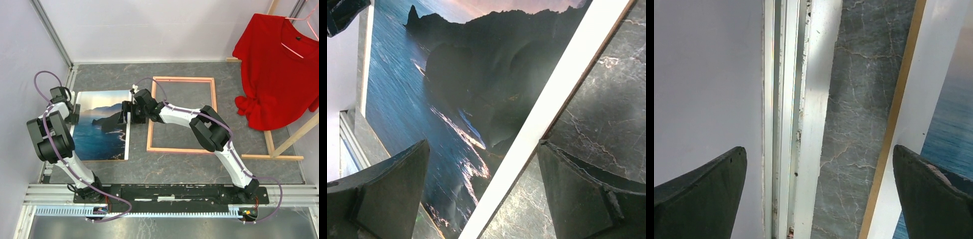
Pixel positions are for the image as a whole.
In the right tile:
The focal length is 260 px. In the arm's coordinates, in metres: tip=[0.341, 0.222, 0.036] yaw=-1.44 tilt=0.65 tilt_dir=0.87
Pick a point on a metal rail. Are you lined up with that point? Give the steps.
Metal rail: pixel (794, 94)
Going straight down, the gripper lands at: (836, 133)
Gap right in the picture ≈ -0.046 m
Gap up in the picture ≈ 0.013 m
Picture right, in the arm's axes = (cos(yaw), sin(yaw)) = (cos(-1.44), sin(-1.44)) = (0.130, -0.991)
Picture up, in the arm's axes = (-sin(yaw), cos(yaw)) = (0.991, 0.130)
Move = gap right · picture right + gap up · picture up = -0.046 · (0.130, -0.991) + 0.013 · (0.991, 0.130) = (0.007, 0.047) m
Goal = tip + move = (0.341, 0.222) + (0.007, 0.047) = (0.348, 0.269) m
Length of the move = √(0.007² + 0.047²) = 0.048 m
Lined up (within 0.02 m)? 0.048 ≥ 0.02, so no
